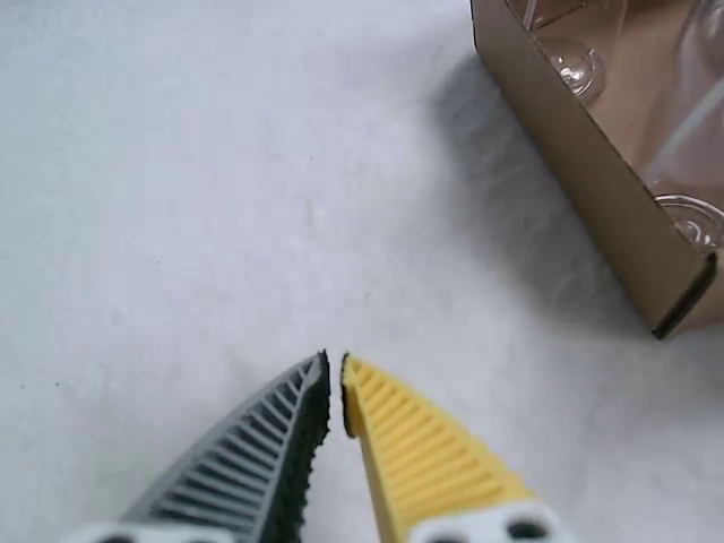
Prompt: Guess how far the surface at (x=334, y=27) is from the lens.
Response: around 26.8 cm

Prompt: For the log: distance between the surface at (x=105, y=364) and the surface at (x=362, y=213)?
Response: around 12.2 cm

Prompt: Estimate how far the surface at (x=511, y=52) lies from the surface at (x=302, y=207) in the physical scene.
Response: around 10.3 cm

